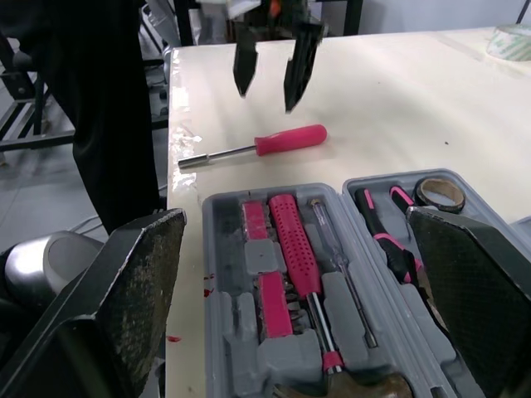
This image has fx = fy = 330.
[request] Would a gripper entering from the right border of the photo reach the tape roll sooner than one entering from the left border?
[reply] yes
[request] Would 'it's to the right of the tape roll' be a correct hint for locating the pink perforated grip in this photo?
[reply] no
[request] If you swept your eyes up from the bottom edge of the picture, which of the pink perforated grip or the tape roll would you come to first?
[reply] the pink perforated grip
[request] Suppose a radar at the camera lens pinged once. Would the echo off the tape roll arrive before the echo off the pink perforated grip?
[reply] no
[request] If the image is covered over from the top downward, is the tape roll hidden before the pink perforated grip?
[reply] yes
